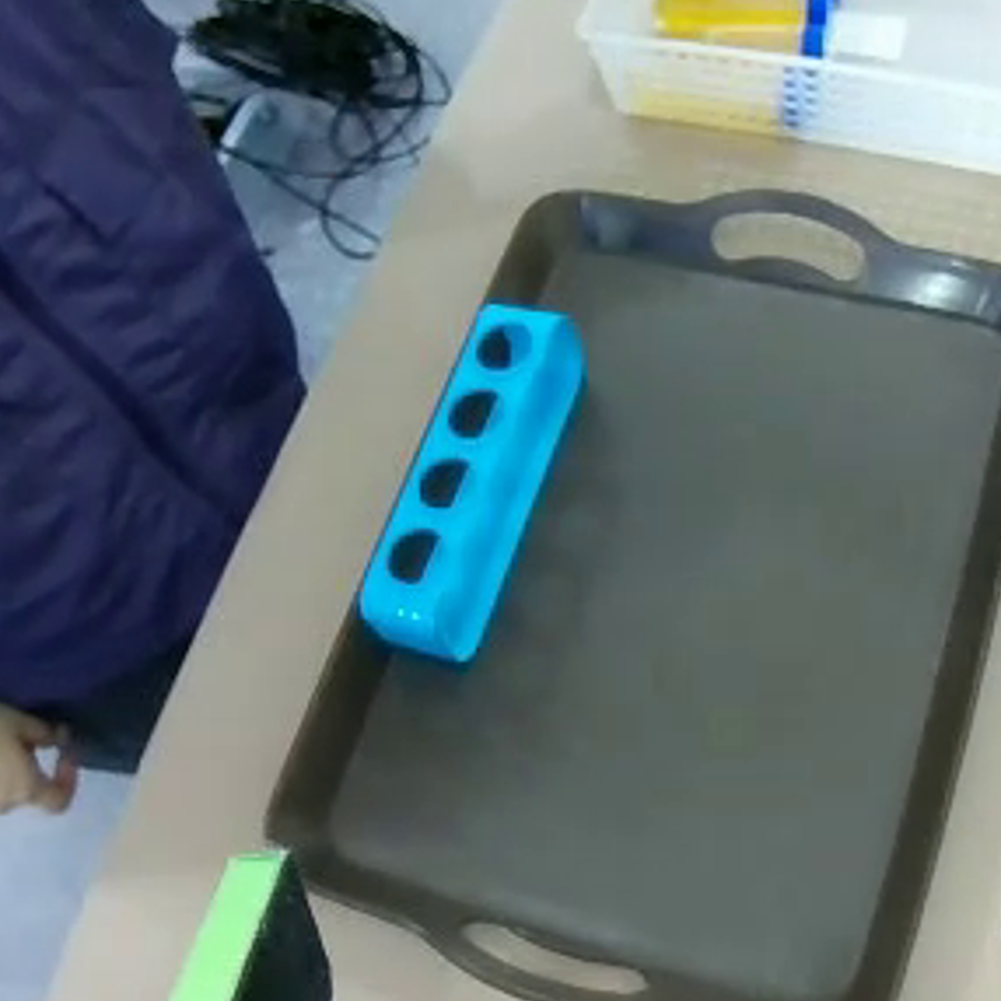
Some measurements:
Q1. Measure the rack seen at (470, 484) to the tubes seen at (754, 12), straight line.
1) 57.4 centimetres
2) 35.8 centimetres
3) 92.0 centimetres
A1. 2

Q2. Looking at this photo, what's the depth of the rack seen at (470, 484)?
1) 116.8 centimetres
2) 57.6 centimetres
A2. 2

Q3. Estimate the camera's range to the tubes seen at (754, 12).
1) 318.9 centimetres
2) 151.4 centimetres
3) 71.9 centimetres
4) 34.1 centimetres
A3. 3

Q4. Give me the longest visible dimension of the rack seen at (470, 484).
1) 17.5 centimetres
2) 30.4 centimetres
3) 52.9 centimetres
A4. 1

